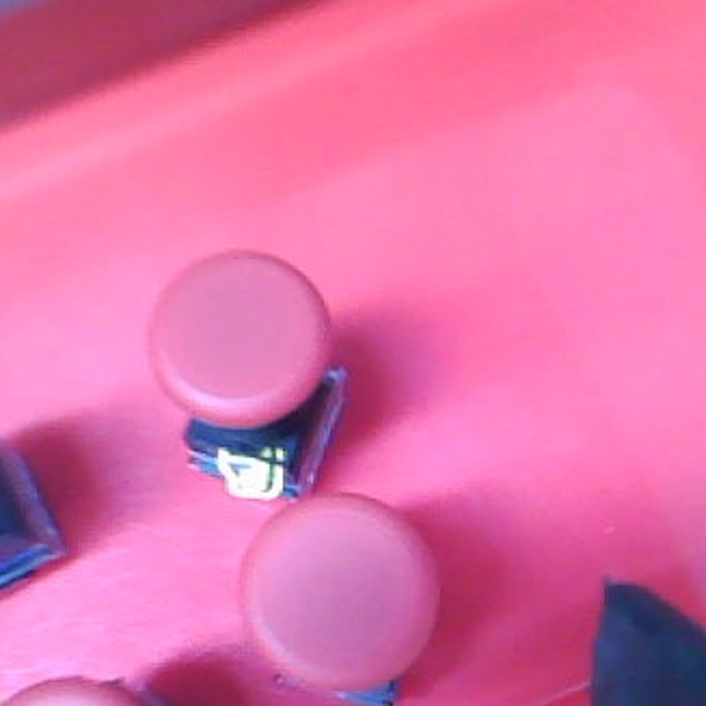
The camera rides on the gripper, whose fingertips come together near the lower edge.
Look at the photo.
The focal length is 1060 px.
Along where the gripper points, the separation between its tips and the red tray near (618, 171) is 0.207 m.
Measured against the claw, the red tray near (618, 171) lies right.
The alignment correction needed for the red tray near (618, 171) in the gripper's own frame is 0.090 m to the right and 0.023 m up.
